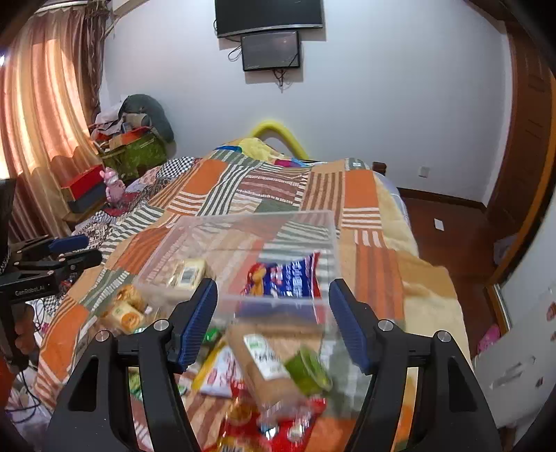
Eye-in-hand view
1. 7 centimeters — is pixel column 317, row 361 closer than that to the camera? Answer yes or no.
No
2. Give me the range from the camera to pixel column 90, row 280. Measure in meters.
0.38
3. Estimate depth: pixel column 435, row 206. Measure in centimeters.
141
